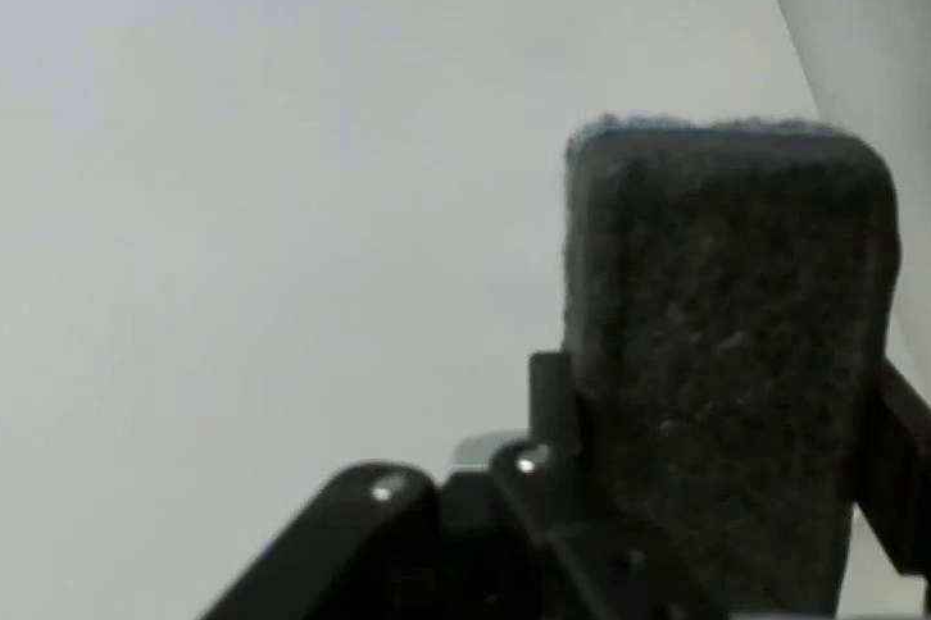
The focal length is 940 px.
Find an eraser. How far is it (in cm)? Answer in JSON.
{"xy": [730, 291], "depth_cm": 14.1}
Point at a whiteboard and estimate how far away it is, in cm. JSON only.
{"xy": [89, 264], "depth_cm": 38.1}
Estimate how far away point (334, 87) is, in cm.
41.9
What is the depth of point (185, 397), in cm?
39.3
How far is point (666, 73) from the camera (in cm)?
48.6
